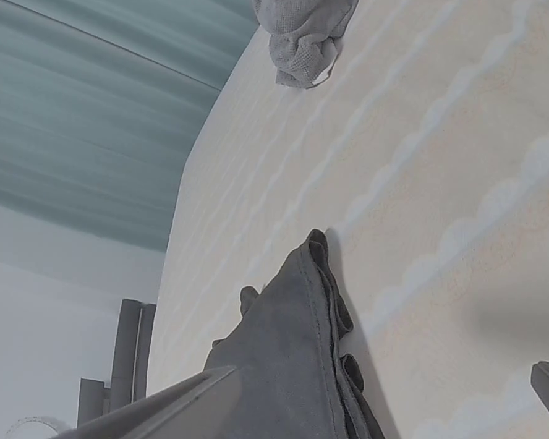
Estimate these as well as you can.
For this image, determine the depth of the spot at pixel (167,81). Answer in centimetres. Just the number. 167.1
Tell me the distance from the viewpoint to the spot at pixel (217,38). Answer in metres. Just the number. 1.490
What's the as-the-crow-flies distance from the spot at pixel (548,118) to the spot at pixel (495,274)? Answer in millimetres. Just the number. 76
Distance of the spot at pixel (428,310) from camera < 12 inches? Yes
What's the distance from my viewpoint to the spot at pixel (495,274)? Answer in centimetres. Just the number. 11.4
